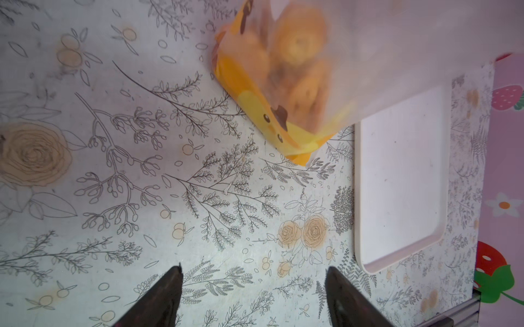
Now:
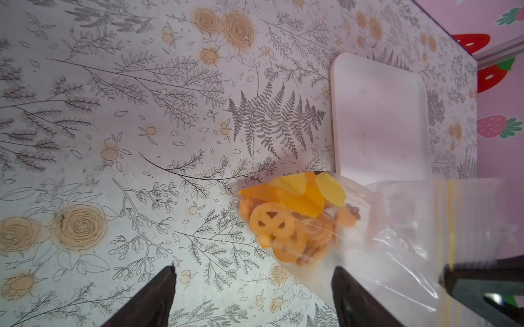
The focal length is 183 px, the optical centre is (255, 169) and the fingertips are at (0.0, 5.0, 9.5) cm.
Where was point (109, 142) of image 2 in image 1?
[69, 40]
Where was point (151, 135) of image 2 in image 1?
[129, 40]
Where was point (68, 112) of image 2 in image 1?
out of view
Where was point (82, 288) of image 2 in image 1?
[39, 238]
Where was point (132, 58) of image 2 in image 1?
out of view
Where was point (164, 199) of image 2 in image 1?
[150, 130]
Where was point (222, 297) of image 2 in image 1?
[224, 258]
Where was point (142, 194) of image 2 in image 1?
[120, 120]
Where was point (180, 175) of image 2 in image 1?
[170, 102]
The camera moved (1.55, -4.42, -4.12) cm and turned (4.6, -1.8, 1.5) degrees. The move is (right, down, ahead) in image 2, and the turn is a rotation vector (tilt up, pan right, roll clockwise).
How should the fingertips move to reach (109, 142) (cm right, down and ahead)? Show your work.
Match in image 1: (69, 40)
Lens distortion: small
Without the rotation = (69, 40) rotated by (-4.6, 1.8, -1.5) degrees = (86, 69)
Shift in y = 69 - 142 = -73 px
Pixels from centre = 69 - 169 = -100 px
Depth = (focal length * move down - pixels from centre * move ahead) / shift = (183 * (-4.42) - (-100) * (-4.12)) / (-73) = (-808.86 - 412) / (-73) = -1220.86 / (-73) = 16.7 cm
Right of the camera = (x - centre x) * depth / focal length = (109 - 255) * 16.7 / 183 = -13.3 cm
Down from the camera = (y - centre y) * depth / focal length = (142 - 169) * 16.7 / 183 = -2.5 cm
From the fingertips = (right, down, depth) - fingertips = (-13.3, -2.5, 16.7) - (0.0, 5.0, 9.5) = (-13.3, -7.5, 7.2) cm
Would the fingertips close on that exact spot? no
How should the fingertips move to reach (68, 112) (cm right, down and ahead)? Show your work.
Match in image 1: out of view, so can't triangulate
Depth by eye ≈ 16.5 cm
Right of the camera ≈ -16.9 cm
Down from the camera ≈ -4.9 cm
From the fingertips = (right, down, depth) - fingertips = (-16.9, -4.9, 16.5) - (0.0, 5.0, 9.5) = (-16.9, -9.9, 7.0) cm
Would the fingertips close on that exact spot? no
